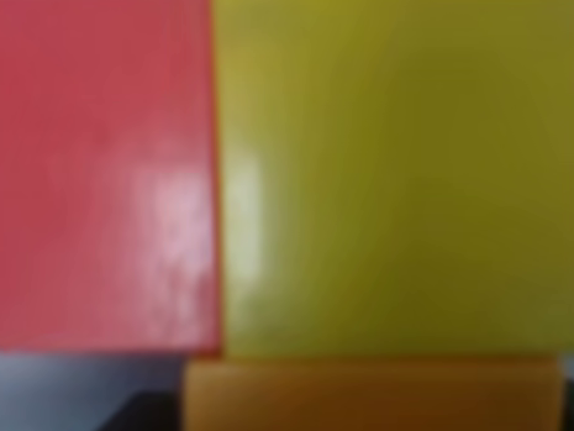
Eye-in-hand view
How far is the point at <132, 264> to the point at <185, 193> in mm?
11 millimeters

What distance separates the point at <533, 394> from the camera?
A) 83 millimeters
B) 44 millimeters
A)

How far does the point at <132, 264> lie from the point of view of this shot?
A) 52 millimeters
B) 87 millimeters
B)

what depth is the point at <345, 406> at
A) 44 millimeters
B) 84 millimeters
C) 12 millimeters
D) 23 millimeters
B)

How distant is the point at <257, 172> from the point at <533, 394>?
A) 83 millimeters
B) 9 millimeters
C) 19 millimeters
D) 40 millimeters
D)

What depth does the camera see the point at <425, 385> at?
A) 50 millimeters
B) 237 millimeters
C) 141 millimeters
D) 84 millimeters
D)

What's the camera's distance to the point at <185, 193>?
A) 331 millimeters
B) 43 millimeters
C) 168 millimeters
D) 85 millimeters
D)

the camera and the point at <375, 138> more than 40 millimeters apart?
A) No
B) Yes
B)

